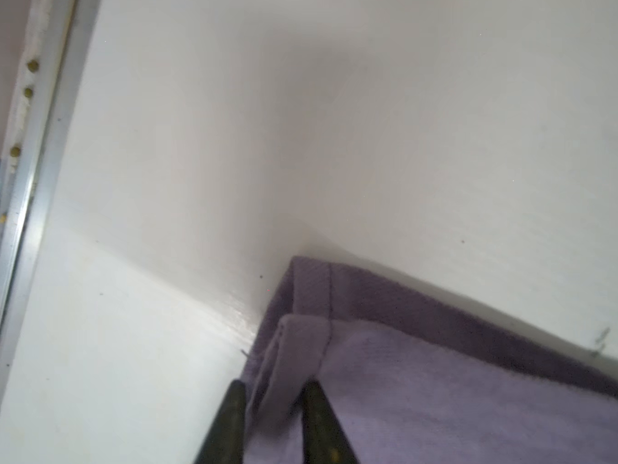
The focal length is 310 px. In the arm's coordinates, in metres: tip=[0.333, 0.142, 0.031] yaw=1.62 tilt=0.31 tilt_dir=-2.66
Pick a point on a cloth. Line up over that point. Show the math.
Cloth: pixel (469, 413)
Where the gripper would land: (271, 392)
Gap right in the image ≈ 0.061 m
Gap up in the image ≈ -0.007 m
Image right, in the arm's axes = (cos(yaw), sin(yaw)) = (cos(1.62), sin(1.62)) = (-0.049, 0.999)
Image up, in the arm's axes = (-sin(yaw), cos(yaw)) = (-0.999, -0.049)
Move = gap right × image right + gap up × image up = 0.061 × (-0.049, 0.999) + (-0.007) × (-0.999, -0.049) = (0.004, 0.061) m
New position = tip + move = (0.333, 0.142) + (0.004, 0.061) = (0.337, 0.203) m
Length of the move = √(0.004² + 0.061²) = 0.061 m
Lined up to begin with (within 0.02 m)? 0.061 ≥ 0.02, so no
